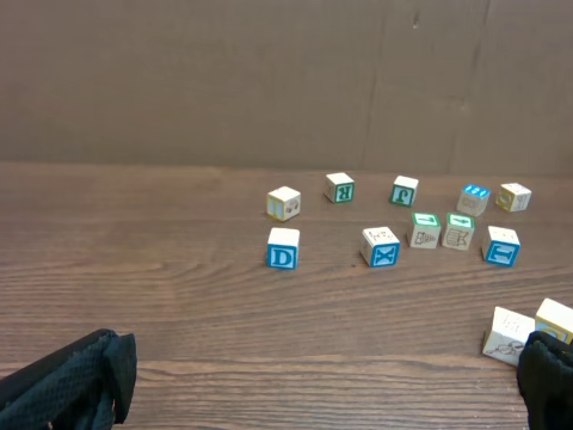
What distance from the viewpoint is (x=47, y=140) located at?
624 mm

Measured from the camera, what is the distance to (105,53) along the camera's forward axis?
559 millimetres

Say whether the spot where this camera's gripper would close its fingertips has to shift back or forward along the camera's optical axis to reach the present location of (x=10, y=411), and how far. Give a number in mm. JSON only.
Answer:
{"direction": "back", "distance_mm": 31}

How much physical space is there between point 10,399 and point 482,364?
31.6 centimetres

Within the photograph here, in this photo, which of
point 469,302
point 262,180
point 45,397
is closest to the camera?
point 45,397

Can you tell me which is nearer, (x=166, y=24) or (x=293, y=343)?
(x=293, y=343)

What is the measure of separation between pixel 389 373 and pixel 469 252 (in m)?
0.207

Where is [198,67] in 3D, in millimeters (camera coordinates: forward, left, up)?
(565, 125, 211)

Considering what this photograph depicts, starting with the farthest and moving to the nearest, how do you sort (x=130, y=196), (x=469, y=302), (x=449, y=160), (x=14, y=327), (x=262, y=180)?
(x=449, y=160)
(x=262, y=180)
(x=130, y=196)
(x=469, y=302)
(x=14, y=327)

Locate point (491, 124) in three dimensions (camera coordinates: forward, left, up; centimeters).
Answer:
(59.6, -32.7, 14.4)

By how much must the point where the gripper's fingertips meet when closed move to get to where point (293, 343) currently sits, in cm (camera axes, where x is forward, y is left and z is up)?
(21.8, 0.0, -7.0)

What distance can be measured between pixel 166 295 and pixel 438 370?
240mm

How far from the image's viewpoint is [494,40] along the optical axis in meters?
0.535

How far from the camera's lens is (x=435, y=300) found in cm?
35.9

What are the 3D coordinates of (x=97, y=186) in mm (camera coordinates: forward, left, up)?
(548, 258, 38)

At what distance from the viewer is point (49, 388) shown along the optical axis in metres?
0.072

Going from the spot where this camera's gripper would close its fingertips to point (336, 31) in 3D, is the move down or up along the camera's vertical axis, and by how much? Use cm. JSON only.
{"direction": "up", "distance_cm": 28.9}

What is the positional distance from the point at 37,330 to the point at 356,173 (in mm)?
458

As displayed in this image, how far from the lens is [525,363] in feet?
0.288

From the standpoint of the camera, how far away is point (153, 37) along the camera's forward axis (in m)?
0.547

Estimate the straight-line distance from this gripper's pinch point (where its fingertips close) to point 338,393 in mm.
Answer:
203

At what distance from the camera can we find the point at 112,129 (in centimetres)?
61.4

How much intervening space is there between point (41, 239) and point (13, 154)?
11.49 inches

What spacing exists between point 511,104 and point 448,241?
30.0 centimetres

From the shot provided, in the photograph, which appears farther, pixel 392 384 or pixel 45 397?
pixel 392 384

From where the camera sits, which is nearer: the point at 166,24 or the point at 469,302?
the point at 469,302

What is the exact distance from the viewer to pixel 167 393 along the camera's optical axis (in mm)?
273
